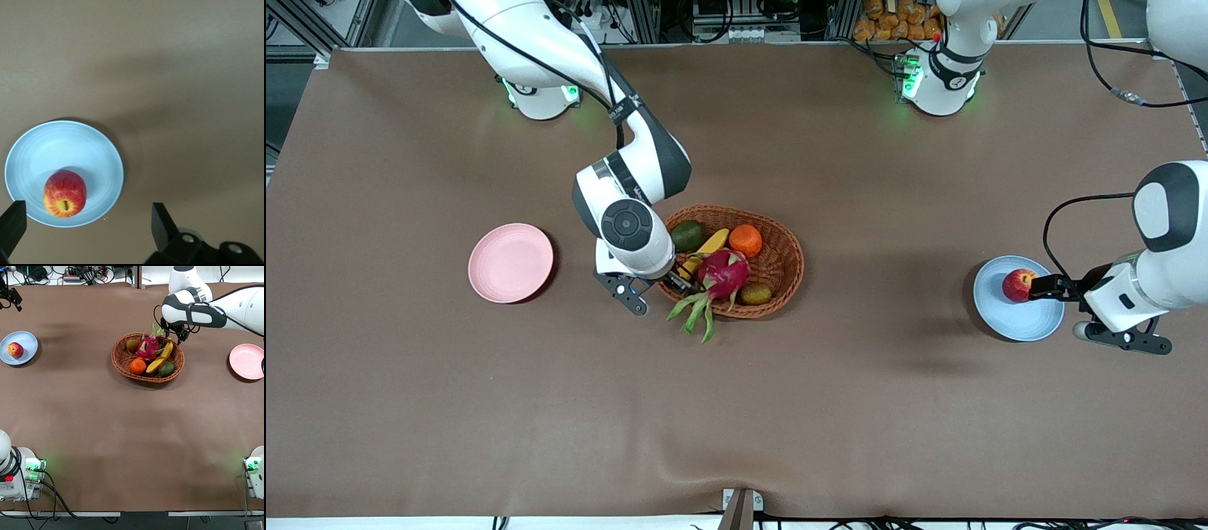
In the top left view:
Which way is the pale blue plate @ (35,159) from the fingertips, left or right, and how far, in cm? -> left: 10.7 cm
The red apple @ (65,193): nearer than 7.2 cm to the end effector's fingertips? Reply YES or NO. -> NO
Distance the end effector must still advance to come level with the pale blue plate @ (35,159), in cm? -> 20.4 cm
